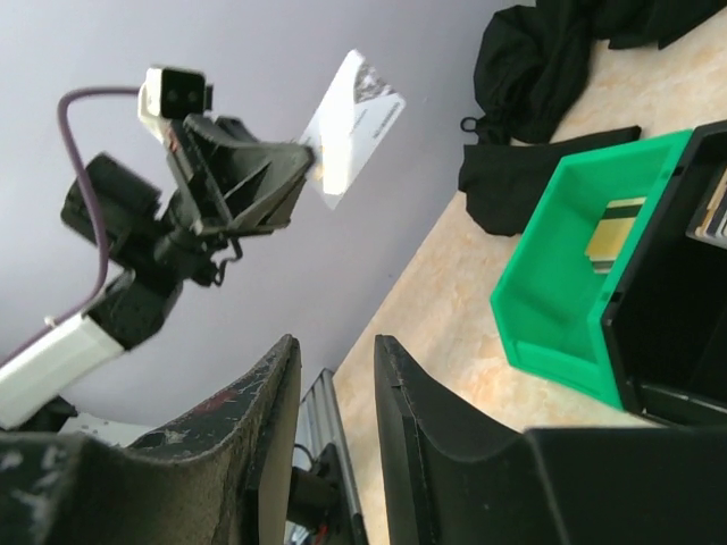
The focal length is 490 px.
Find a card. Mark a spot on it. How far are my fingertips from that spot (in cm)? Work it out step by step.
Where the fingertips would meet: at (339, 343), depth ≈ 14.9 cm
Card: at (360, 108), depth ≈ 29.4 cm
Ahead = object depth - fingertip depth = 29.4 - 14.9 = 14.5 cm
Right of the fingertips ≈ 0.9 cm
Down from the fingertips ≈ -12.1 cm
Straight-line distance = √(ahead² + right² + down²) = √(14.5² + 0.9² + (-12.1)²) = 18.9 cm
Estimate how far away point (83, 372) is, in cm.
48.0
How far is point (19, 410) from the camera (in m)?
0.492
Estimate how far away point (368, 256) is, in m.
0.862
